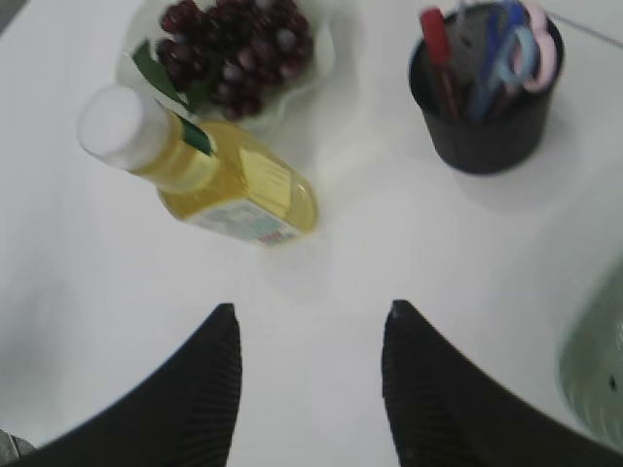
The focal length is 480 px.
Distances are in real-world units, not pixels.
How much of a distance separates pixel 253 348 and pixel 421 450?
31.5cm

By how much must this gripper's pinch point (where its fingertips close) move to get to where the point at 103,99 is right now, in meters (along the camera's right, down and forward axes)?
(-0.098, -0.080, 0.107)

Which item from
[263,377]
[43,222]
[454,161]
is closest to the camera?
[454,161]

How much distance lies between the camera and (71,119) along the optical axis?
537 millimetres

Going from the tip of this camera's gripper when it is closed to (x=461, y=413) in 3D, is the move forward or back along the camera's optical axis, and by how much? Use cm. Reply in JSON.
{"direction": "back", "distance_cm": 4.9}

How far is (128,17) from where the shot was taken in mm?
540

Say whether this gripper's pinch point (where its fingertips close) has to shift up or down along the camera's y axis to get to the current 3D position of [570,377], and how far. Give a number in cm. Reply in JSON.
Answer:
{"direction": "down", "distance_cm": 7.2}

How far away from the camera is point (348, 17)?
434 millimetres

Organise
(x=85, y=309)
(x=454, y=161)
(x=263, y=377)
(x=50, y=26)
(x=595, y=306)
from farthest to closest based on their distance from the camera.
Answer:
(x=50, y=26) > (x=85, y=309) > (x=263, y=377) > (x=454, y=161) > (x=595, y=306)

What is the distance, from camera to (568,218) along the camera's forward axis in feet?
1.074

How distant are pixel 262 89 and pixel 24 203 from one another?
0.317 m

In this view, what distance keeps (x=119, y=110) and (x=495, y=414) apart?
20.7cm

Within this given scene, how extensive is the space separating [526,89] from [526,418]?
24.6cm

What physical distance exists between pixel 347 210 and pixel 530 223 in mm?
135

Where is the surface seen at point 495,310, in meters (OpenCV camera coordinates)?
(0.125, 0.066, 0.330)

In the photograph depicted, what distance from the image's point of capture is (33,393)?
0.470 m

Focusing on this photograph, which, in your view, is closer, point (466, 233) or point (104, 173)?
point (466, 233)

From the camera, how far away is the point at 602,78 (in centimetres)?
34.2

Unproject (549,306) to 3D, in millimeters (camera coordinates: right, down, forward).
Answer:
(156, 61, 319)

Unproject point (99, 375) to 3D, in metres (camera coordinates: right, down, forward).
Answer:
(-0.197, 0.147, 0.443)

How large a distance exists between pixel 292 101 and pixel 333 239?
0.445 ft

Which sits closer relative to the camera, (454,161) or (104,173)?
(454,161)

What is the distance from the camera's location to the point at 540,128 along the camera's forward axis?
311mm

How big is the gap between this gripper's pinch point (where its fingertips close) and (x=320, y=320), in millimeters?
260

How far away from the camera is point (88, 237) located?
48.7 cm

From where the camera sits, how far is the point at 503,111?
1.003 ft

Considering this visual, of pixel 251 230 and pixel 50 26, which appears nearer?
pixel 251 230
